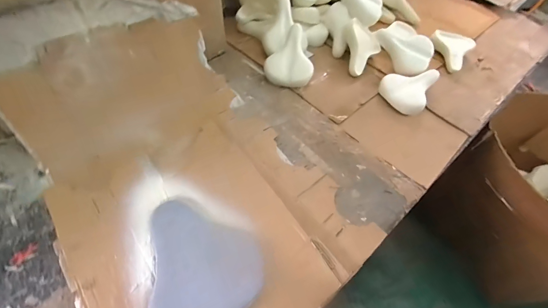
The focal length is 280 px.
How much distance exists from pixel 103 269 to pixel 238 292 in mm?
310

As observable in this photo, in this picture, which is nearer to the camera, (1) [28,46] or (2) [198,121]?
(1) [28,46]

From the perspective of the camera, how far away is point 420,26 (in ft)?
5.18

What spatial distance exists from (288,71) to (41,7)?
0.75m

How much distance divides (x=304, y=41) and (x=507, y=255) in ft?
4.33

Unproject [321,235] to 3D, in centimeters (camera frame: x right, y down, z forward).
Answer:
(12.1, 20.9, 72.1)

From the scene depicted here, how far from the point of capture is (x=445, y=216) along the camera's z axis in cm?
146.8

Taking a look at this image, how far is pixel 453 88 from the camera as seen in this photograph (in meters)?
1.19

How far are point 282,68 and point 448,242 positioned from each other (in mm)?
1271

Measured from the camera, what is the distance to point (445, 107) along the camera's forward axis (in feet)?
3.82

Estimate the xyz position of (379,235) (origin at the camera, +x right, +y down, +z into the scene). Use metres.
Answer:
(0.288, 0.223, 0.773)

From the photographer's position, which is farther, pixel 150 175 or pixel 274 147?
pixel 274 147

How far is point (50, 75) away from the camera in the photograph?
694 millimetres

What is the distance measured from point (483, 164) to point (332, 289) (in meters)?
0.98

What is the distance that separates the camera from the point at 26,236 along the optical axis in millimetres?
652

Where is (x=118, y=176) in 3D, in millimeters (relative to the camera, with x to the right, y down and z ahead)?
(-421, 60, 755)

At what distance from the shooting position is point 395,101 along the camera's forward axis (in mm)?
1145

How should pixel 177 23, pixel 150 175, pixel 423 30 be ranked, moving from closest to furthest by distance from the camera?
pixel 150 175
pixel 177 23
pixel 423 30

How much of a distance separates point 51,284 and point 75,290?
0.06 metres

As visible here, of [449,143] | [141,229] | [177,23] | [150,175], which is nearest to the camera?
[141,229]

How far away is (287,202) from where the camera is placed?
2.570ft

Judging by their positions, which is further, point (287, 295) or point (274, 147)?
point (274, 147)

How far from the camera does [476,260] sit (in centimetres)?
141.7
